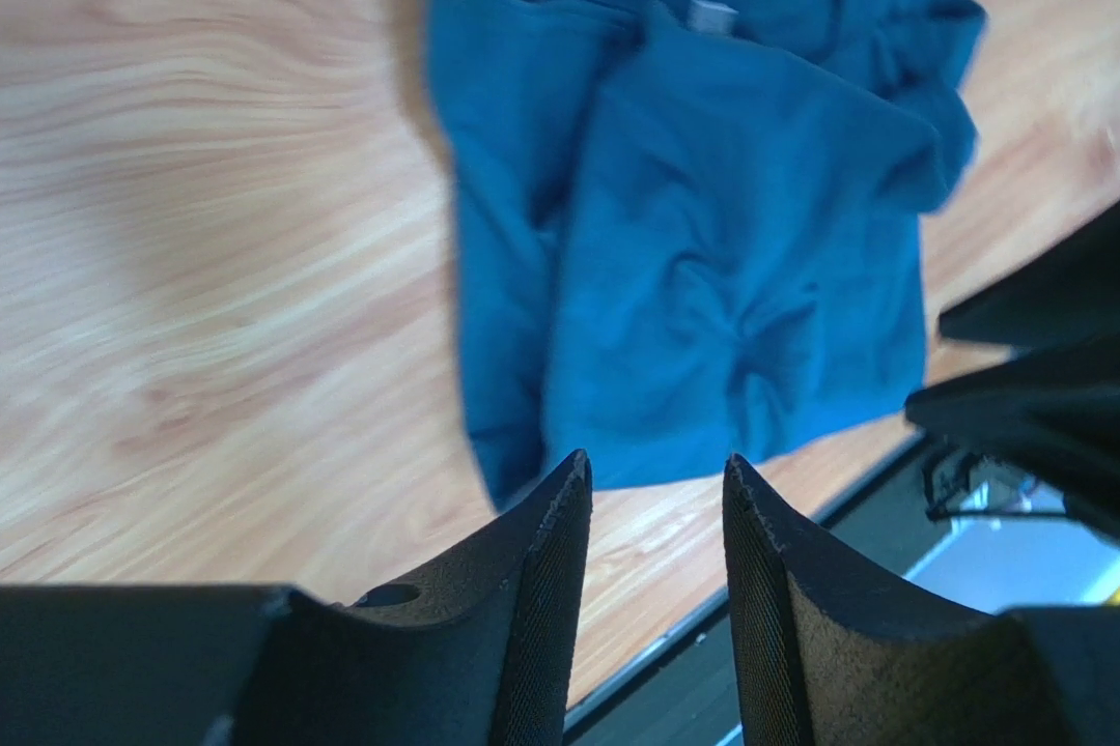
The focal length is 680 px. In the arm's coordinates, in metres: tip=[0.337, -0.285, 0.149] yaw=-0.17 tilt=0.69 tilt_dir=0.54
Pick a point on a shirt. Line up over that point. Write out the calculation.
Shirt: at (719, 234)
Going straight down, the gripper lands at: (473, 300)
Offset right in the picture ≈ 0.090 m
Offset up in the picture ≈ 0.020 m
Picture right, in the arm's axes = (cos(yaw), sin(yaw)) = (cos(-0.17), sin(-0.17)) = (0.986, -0.169)
Picture up, in the arm's axes = (-sin(yaw), cos(yaw)) = (0.169, 0.986)
Move = offset right * picture right + offset up * picture up = 0.090 * (0.986, -0.169) + 0.020 * (0.169, 0.986) = (0.092, 0.005) m
Goal = tip + move = (0.337, -0.285) + (0.092, 0.005) = (0.429, -0.280) m
Length of the move = sqrt(0.092^2 + 0.005^2) = 0.092 m
Lined up already (within 0.02 m)? 0.092 >= 0.02, so no
